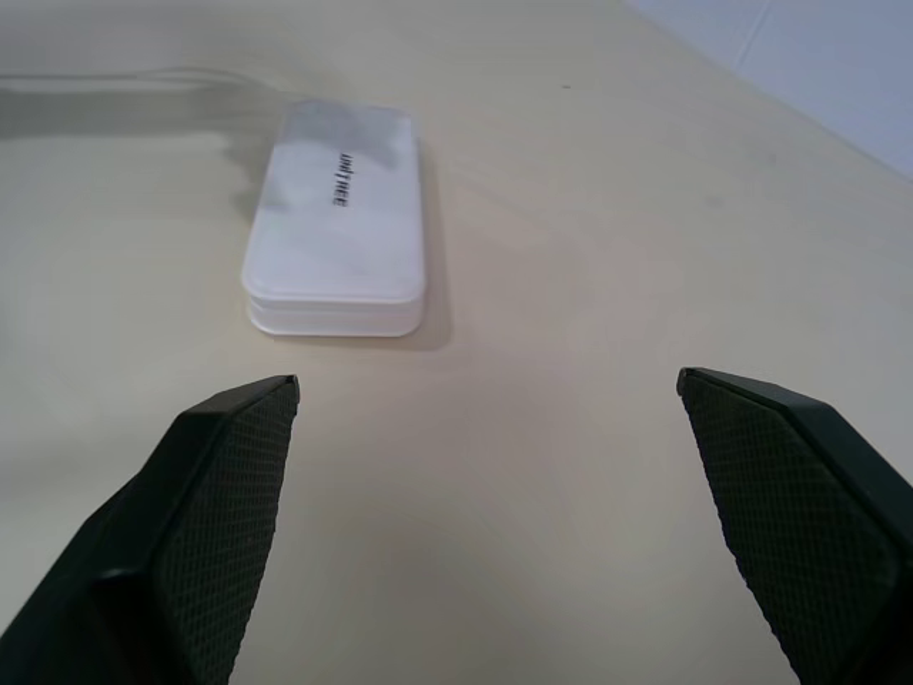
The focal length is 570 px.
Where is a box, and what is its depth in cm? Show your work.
Location: (340, 220)
Edges: (254, 217), (422, 220)
Span in the image = √((422 - 254)² + (220 - 217)²) = 168 px
Actual span ≈ 7.0 cm
Distance from the camera = focal length · actual span / span in the image = 570 · 7.0 / 168 = 23.8 cm
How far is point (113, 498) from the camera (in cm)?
6.3
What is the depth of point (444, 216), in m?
0.30
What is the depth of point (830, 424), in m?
0.07
